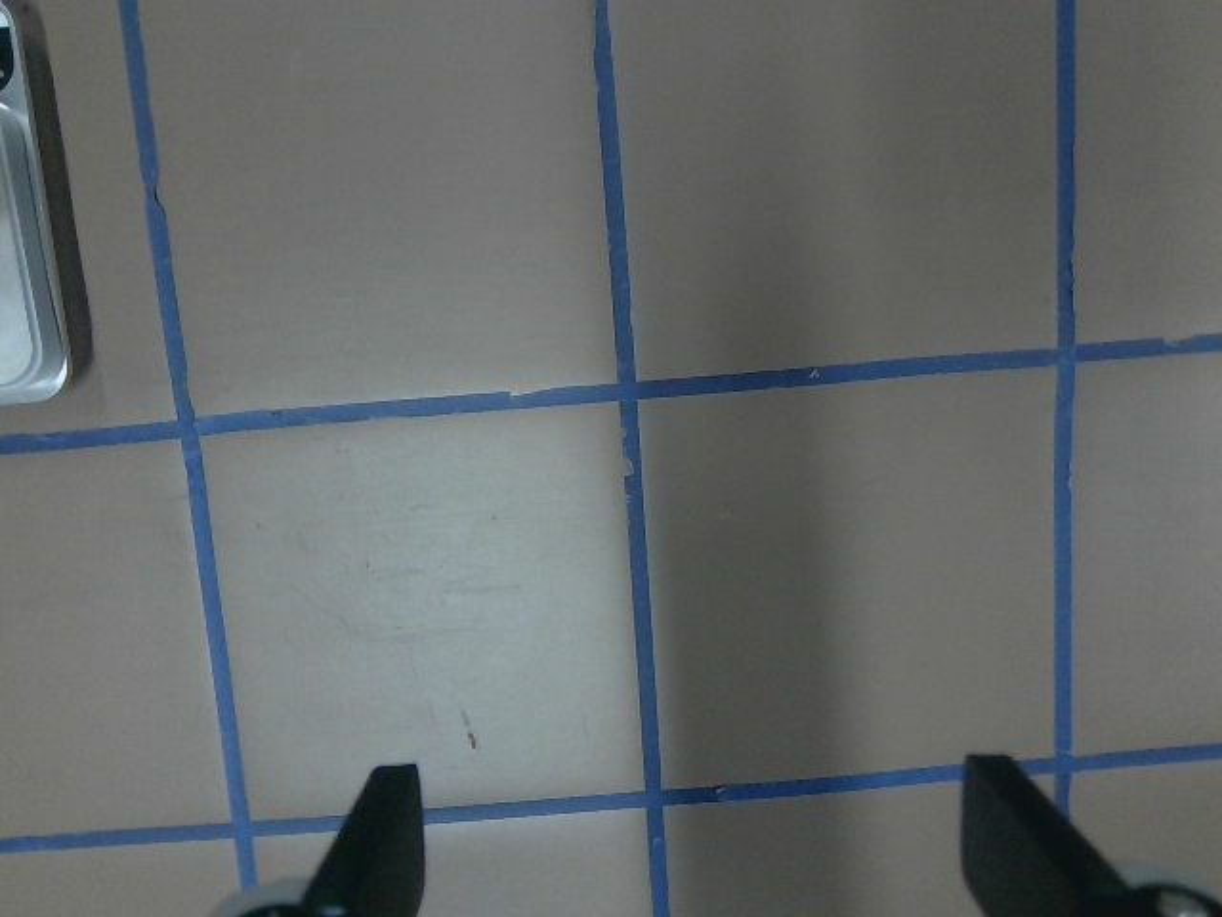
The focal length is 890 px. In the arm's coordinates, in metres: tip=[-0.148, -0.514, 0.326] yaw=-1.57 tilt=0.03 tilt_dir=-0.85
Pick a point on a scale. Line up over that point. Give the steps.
Scale: pixel (23, 247)
Spot straight below the gripper: (629, 509)
Offset right in the picture: about -0.298 m
Offset up in the picture: about 0.143 m
Picture right, in the arm's axes = (cos(yaw), sin(yaw)) = (cos(-1.57), sin(-1.57)) = (0.001, -1.000)
Picture up, in the arm's axes = (-sin(yaw), cos(yaw)) = (1.000, 0.001)
Move = offset right * picture right + offset up * picture up = -0.298 * (0.001, -1.000) + 0.143 * (1.000, 0.001) = (0.143, 0.298) m
Goal = tip + move = (-0.148, -0.514) + (0.143, 0.298) = (-0.005, -0.216) m
Length of the move = sqrt(0.143^2 + 0.298^2) = 0.331 m
Lined up before the move (within 0.02 m)? 0.331 >= 0.02, so no
